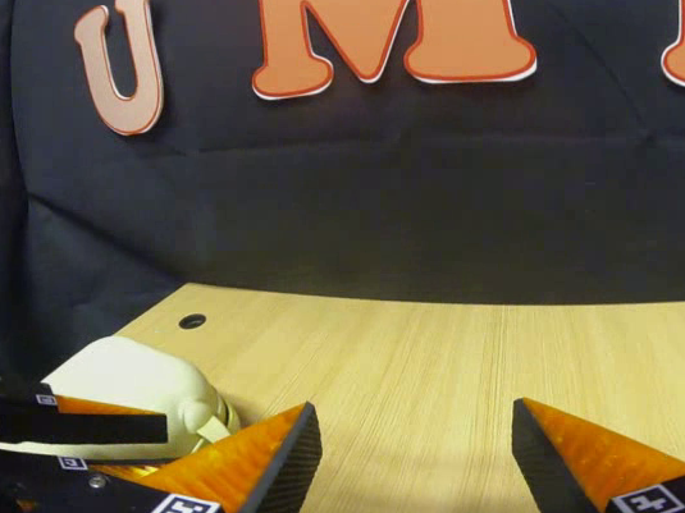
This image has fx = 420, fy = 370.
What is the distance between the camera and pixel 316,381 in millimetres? 538 millimetres.
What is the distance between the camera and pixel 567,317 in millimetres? 553 millimetres.
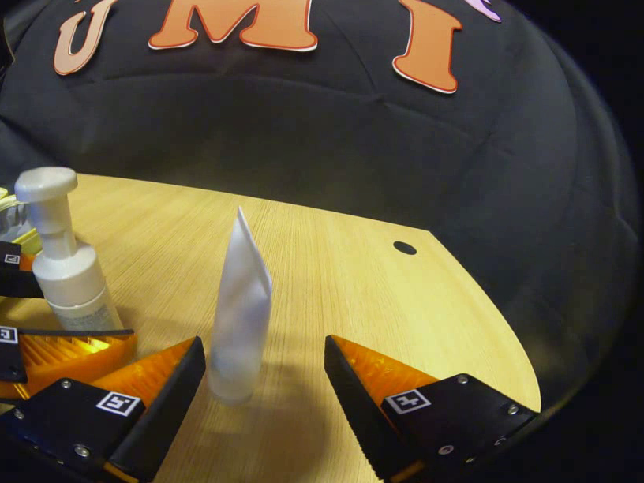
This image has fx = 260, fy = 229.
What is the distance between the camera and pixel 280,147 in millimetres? 505 millimetres.
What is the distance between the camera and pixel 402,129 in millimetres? 480 millimetres.
